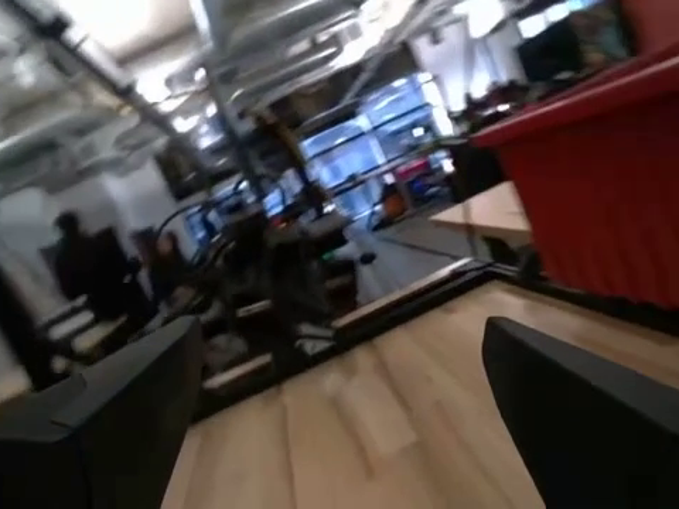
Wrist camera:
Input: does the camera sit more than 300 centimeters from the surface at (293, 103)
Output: Yes.
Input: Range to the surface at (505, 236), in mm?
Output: The surface at (505, 236) sits about 894 millimeters away.
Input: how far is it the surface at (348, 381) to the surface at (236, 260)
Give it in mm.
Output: roughly 228 millimeters
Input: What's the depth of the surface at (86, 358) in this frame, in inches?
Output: Roughly 27.2 inches.
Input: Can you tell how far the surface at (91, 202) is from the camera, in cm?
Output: That's 463.7 centimeters.
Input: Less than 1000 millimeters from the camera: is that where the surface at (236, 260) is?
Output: Yes.
